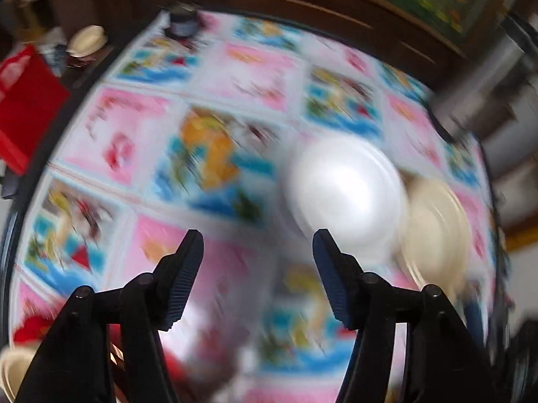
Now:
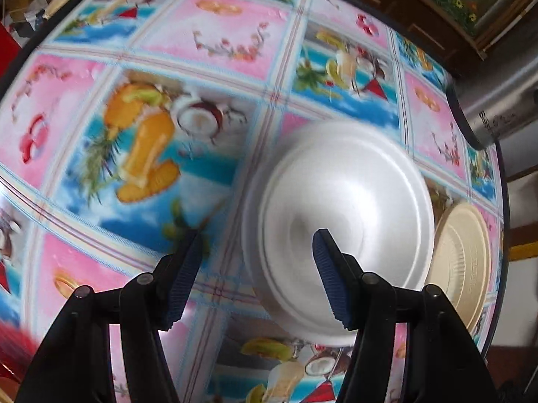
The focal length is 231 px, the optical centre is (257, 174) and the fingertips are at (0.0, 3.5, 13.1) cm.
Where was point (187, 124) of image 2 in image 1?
[241, 142]
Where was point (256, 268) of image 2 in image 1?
[296, 228]
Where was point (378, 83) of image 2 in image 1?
[365, 107]
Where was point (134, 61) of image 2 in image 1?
[195, 99]
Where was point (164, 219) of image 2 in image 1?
[234, 200]
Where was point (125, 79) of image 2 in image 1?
[193, 113]
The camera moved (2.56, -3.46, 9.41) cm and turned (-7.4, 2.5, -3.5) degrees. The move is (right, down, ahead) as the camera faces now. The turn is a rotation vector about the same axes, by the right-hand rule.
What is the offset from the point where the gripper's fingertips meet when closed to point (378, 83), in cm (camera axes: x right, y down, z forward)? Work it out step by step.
In image 1: (365, 107)
Lens distortion: too large to triangulate
Depth by eye ≈ 22.1 cm
Right of the camera ≈ 13.8 cm
Down from the camera ≈ -10.3 cm
From the fingertips = (right, down, depth) - fingertips = (13.8, -10.3, 22.1) - (0.0, 3.5, 13.1) = (13.8, -13.8, 9.0) cm
Is that point where the fingertips would close? no
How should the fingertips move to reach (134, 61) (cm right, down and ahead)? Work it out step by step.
In image 1: (195, 99)
Lens distortion: too large to triangulate
Depth by eye ≈ 16.6 cm
Right of the camera ≈ -11.0 cm
Down from the camera ≈ -10.1 cm
From the fingertips = (right, down, depth) - fingertips = (-11.0, -10.1, 16.6) - (0.0, 3.5, 13.1) = (-11.0, -13.6, 3.5) cm
Is that point where the fingertips would close? no
